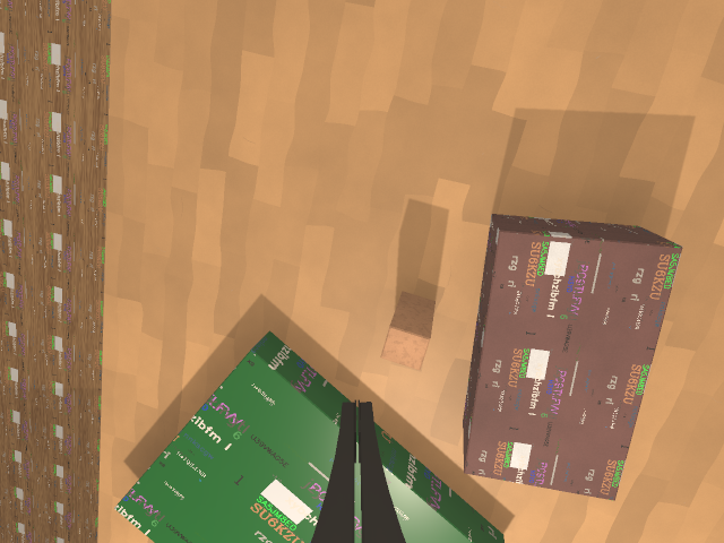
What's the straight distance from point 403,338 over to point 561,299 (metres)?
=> 0.089
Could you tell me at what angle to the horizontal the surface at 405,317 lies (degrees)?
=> 90
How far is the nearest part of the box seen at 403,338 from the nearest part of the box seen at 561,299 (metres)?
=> 0.030
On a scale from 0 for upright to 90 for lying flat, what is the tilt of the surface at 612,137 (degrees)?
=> 90
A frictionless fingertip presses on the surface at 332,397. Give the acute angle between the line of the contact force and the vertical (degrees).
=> 90
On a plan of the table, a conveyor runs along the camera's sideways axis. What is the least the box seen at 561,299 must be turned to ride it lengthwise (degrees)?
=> 87
